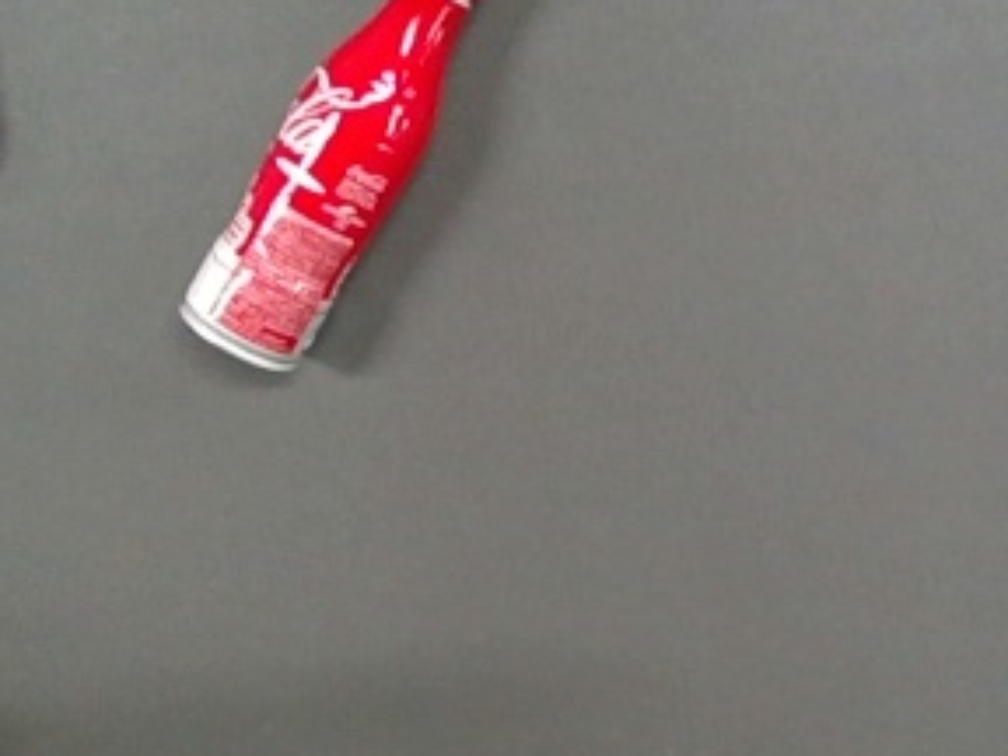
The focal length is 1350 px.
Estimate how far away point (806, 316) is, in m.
0.585
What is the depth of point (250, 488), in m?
0.601
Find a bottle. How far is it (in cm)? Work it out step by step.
Position in the image: (337, 166)
Endpoints: (292, 111), (406, 180)
Size in pixels = √((406 - 292)² + (180 - 111)²) = 133 px
True size ≈ 5.1 cm
Distance from the camera = focal length × true size / size in pixels = 1350 × 5.1 / 133 = 51.8 cm
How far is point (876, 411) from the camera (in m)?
0.592
